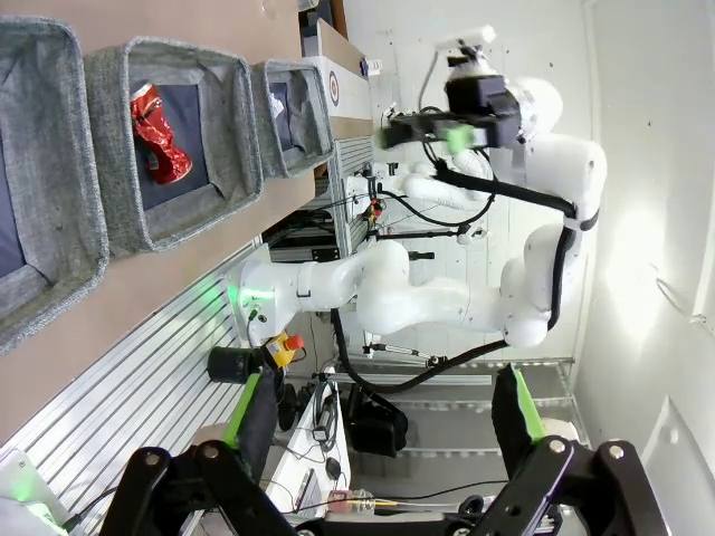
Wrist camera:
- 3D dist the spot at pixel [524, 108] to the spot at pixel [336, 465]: 4.0 feet
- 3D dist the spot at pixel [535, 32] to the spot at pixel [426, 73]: 3.5 feet
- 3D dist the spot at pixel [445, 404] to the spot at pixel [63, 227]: 12.7 feet
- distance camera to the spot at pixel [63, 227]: 1.0 feet
